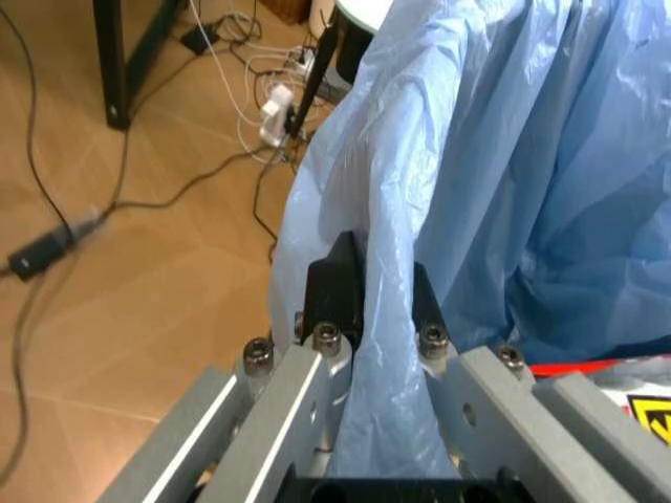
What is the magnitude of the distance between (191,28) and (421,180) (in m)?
1.650

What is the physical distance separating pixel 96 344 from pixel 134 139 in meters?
0.533

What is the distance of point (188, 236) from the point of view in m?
0.990

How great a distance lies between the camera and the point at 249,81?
144.2cm

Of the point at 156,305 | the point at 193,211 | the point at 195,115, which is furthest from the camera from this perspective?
the point at 195,115

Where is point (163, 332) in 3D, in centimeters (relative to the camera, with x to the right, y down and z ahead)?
(-42.0, 14.4, 83.9)

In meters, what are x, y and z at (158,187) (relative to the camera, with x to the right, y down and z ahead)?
(-0.528, -0.155, 1.030)

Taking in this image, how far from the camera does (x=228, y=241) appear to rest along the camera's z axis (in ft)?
3.390

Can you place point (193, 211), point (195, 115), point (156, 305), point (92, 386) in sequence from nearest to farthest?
point (92, 386), point (156, 305), point (193, 211), point (195, 115)

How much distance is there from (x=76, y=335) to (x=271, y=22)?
4.756 ft

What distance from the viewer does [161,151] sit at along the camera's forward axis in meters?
1.098

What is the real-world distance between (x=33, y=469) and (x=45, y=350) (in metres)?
0.183

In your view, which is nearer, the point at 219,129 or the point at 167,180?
the point at 167,180

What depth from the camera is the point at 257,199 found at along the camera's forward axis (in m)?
1.155

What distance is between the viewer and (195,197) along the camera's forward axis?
41.83 inches

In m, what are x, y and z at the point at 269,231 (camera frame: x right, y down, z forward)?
(-0.204, -0.058, 1.107)

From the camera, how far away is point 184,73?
1.310 metres

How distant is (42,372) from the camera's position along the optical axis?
0.713 m

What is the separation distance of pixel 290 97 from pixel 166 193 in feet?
1.643

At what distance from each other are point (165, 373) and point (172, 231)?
0.323 metres

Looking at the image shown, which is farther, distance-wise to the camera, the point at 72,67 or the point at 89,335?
the point at 72,67

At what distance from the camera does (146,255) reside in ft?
3.000

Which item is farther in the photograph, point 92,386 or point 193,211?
point 193,211
